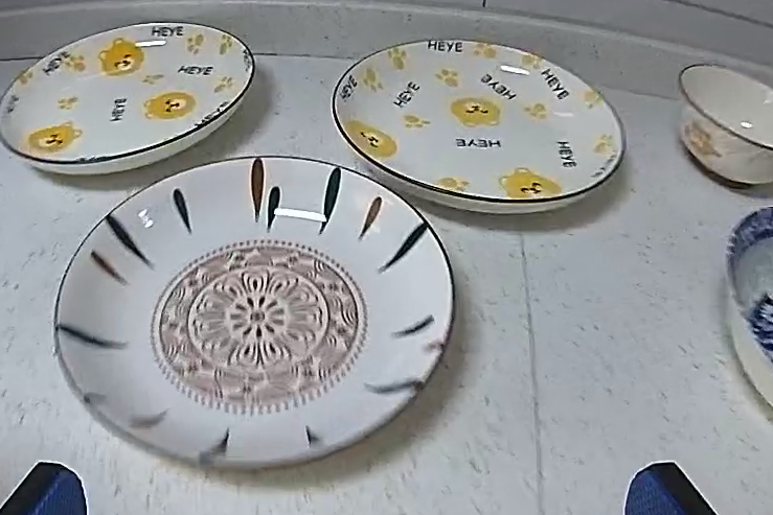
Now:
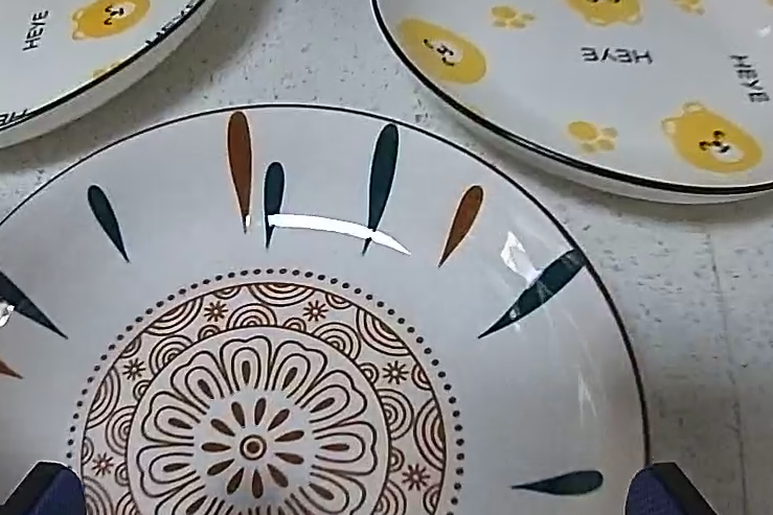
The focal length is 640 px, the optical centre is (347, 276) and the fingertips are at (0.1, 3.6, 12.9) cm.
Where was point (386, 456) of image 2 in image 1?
[326, 321]
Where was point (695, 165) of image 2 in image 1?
[514, 199]
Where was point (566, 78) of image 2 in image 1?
[444, 155]
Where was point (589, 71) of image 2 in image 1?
[459, 151]
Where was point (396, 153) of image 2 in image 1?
[339, 182]
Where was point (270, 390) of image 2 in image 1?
[267, 292]
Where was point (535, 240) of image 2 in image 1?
[406, 220]
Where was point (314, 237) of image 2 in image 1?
[295, 221]
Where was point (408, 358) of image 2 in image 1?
[340, 281]
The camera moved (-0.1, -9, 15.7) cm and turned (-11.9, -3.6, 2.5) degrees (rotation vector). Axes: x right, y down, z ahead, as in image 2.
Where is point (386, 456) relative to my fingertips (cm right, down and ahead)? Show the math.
Match in image 1: (326, 321)
Lens distortion: small
Without the rotation = (326, 321) rotated by (11.9, 3.6, -2.5) degrees = (365, 187)
Shift in y = 187 - 456 = -269 px
Pixels from centre = 187 - 276 = -89 px
Depth = (focal length * move down - pixels from centre * move ahead) / shift = (640 * (-9) - (-89) * 15.7) / (-269) = (-5760 - (-1397.3)) / (-269) = -4362.7 / (-269) = 16.2 cm
Right of the camera = (x - centre x) * depth / focal length = (386 - 347) * 16.2 / 640 = 1.0 cm
Down from the camera = (y - centre y) * depth / focal length = (456 - 276) * 16.2 / 640 = 4.6 cm
Offset = (right, down, depth) - fingertips = (1.0, 4.6, 16.2) - (0.1, 3.6, 12.9) = (0.9, 1.0, 3.3) cm
Would the fingertips close on that exact spot? no
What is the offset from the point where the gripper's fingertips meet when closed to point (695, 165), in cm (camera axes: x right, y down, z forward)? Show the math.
Match in image 1: (514, 199)
Lens distortion: too large to triangulate
Depth ≈ 19.9 cm
Right of the camera ≈ 12.2 cm
Down from the camera ≈ -3.9 cm
Offset = (right, down, depth) - fingertips = (12.2, -3.9, 19.9) - (0.1, 3.6, 12.9) = (12.1, -7.5, 7.0) cm
Would the fingertips close on that exact spot? no
